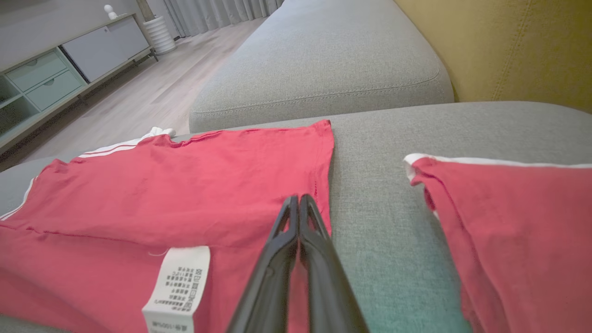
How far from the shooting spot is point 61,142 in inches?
58.57

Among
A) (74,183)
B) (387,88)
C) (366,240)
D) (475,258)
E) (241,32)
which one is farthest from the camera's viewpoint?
(241,32)

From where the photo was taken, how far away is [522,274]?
8.5cm

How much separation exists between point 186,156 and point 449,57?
0.492 m

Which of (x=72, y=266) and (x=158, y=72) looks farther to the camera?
(x=158, y=72)

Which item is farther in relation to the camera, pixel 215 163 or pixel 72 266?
pixel 215 163

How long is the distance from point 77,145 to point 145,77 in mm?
1101

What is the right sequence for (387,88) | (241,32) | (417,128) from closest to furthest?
(417,128) < (387,88) < (241,32)

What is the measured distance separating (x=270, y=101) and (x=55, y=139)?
201.2cm

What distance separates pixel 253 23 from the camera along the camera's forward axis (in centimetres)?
277.4

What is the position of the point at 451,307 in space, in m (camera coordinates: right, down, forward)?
(0.082, 0.065, 0.117)

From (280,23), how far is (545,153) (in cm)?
81.4

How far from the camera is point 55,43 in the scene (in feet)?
5.128

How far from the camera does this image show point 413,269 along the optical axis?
0.438 ft

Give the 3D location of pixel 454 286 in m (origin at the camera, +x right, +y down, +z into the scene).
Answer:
(0.087, 0.056, 0.123)

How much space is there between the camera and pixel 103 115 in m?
1.638

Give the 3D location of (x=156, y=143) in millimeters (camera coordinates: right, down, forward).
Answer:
(-185, -54, 297)

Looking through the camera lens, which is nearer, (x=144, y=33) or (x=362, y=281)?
(x=362, y=281)

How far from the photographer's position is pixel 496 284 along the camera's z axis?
0.085m

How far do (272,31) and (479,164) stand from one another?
2.482ft

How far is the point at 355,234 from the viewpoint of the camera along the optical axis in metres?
0.156

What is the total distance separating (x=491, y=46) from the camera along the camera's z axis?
1.038 feet

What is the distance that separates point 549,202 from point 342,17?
71.8 cm
